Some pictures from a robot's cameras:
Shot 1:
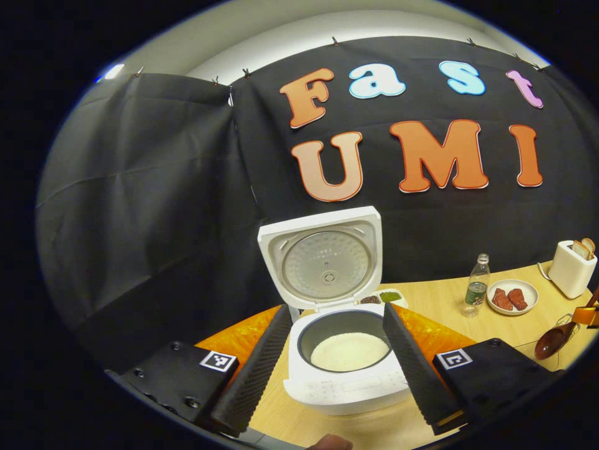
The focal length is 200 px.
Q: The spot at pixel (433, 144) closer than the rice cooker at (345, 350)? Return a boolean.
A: false
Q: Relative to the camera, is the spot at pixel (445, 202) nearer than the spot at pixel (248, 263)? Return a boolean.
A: true
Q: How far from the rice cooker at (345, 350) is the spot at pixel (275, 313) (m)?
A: 0.389 meters
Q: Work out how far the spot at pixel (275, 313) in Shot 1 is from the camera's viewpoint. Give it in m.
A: 0.129 meters
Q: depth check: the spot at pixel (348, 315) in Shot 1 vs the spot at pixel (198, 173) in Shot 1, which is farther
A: the spot at pixel (198, 173) in Shot 1
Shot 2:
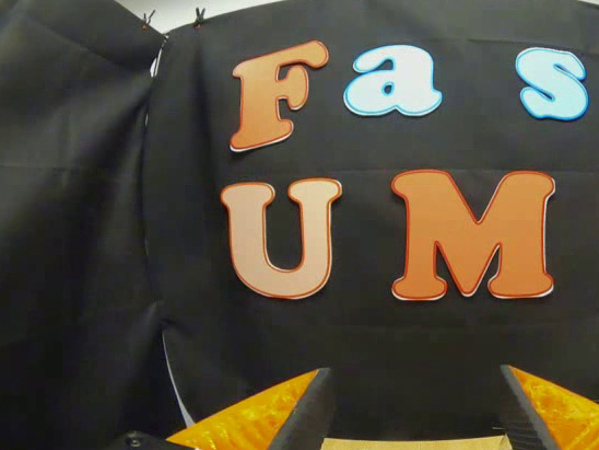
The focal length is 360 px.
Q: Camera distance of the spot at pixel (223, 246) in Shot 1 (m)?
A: 0.864 meters
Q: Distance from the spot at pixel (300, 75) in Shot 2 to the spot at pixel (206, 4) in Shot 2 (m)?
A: 0.715 meters
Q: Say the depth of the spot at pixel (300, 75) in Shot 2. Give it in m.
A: 0.921 meters
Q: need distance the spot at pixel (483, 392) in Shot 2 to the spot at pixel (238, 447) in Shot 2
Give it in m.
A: 0.791 meters
